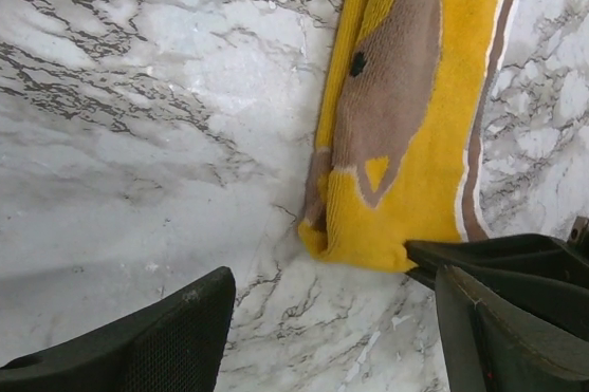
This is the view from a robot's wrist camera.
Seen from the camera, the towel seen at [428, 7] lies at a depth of 23cm.
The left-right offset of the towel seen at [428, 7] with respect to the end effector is 5cm right.
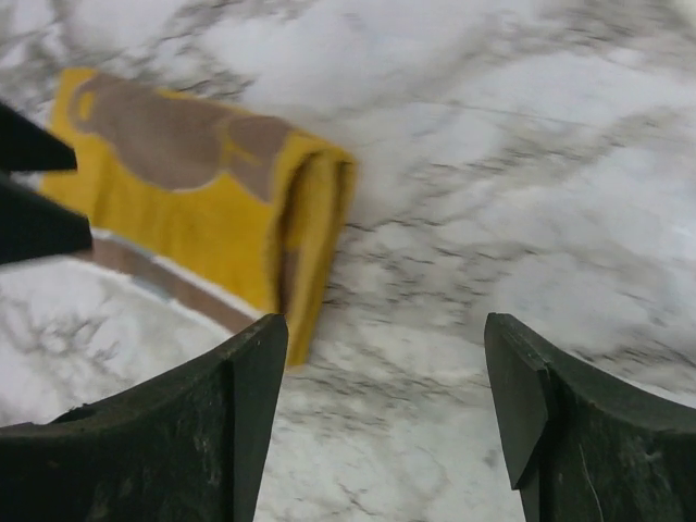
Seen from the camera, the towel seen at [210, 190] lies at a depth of 29cm.
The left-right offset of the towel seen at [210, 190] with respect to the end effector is 11cm left.
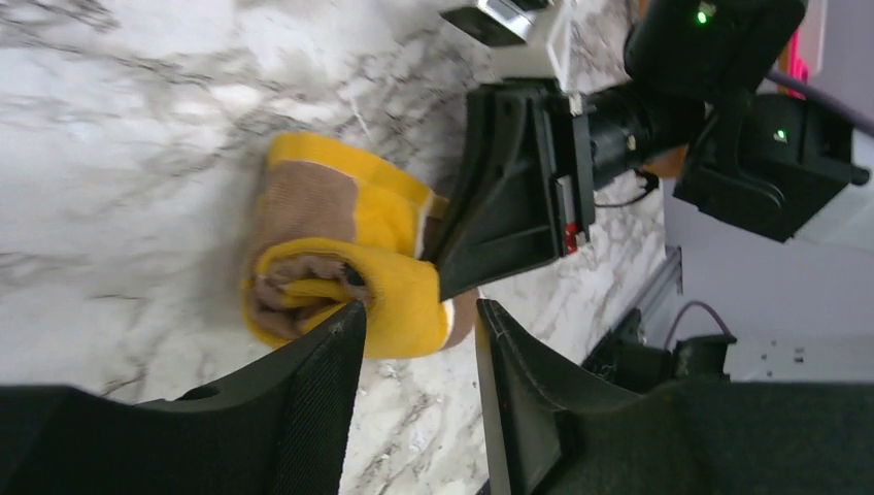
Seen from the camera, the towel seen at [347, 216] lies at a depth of 21cm.
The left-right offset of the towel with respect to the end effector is 4cm left.
